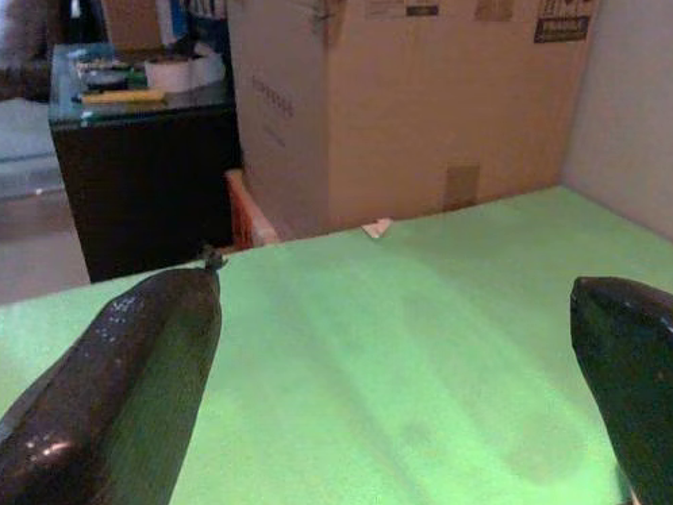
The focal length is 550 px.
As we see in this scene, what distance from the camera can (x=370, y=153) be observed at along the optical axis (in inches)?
21.27

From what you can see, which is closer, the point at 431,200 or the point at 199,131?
the point at 431,200

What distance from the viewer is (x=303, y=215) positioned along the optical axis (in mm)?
628

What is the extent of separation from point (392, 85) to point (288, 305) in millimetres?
229

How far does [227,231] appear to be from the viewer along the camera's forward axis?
950 millimetres

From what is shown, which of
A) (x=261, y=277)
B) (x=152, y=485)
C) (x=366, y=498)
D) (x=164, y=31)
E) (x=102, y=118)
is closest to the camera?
(x=152, y=485)

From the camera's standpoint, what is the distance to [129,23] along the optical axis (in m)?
1.095

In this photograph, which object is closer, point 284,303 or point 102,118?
point 284,303

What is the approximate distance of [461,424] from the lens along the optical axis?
346 millimetres

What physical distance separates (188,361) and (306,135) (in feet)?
1.641

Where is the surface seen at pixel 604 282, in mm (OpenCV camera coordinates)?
(45, 5, 91)

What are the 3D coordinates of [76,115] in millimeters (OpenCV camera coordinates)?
(-383, -202, 812)

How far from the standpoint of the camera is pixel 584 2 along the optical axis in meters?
0.551

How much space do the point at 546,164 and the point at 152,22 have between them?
0.845 m

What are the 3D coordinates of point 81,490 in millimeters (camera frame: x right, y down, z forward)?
(-27, 25, 59)

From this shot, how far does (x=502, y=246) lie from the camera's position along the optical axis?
0.543m

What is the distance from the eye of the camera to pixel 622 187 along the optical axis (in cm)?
59.8

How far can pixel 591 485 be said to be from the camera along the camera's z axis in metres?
0.307

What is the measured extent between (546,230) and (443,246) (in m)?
0.123

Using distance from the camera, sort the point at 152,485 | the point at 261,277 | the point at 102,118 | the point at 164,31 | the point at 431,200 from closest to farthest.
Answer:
the point at 152,485
the point at 261,277
the point at 431,200
the point at 102,118
the point at 164,31

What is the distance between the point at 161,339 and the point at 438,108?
512 millimetres

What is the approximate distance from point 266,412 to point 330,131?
0.887 ft
